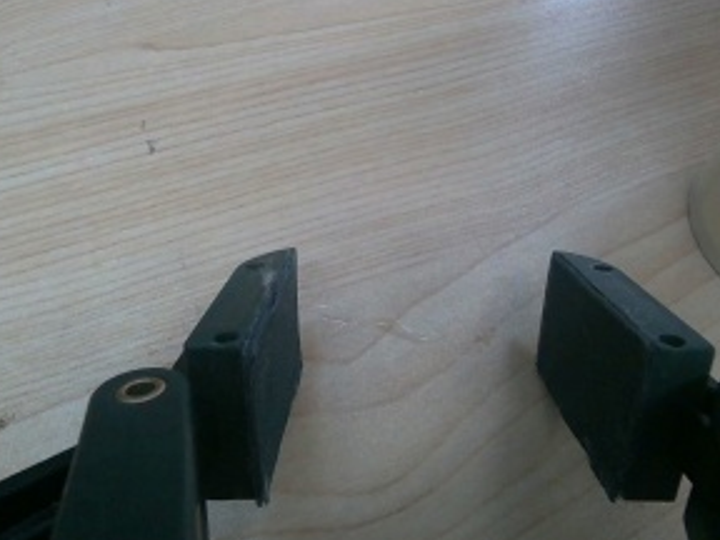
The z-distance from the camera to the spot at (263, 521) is 94mm.
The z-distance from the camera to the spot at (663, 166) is 134mm.
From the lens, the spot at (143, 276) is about 119mm away.
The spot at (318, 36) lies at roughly 157mm from the camera.
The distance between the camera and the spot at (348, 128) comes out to 140mm.
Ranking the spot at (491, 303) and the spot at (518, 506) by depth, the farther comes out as the spot at (491, 303).
